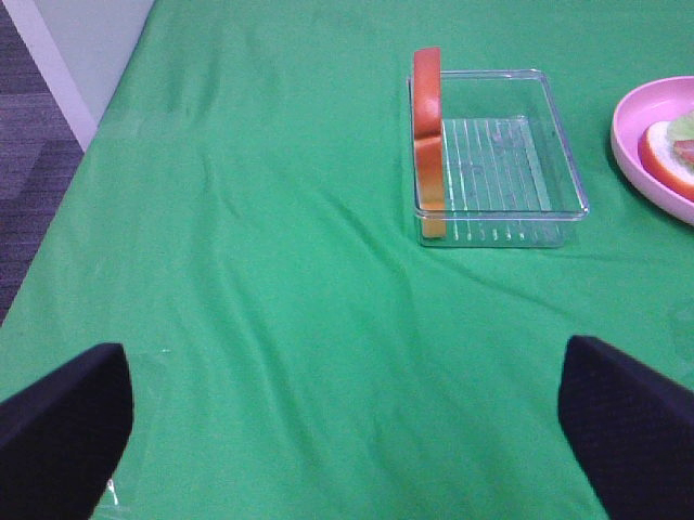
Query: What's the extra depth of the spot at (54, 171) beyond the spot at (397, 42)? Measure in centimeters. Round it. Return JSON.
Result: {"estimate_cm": 104}
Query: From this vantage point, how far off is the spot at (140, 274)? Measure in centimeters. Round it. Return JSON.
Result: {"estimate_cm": 45}
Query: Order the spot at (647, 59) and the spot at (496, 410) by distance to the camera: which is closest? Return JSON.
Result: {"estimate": "spot at (496, 410)"}
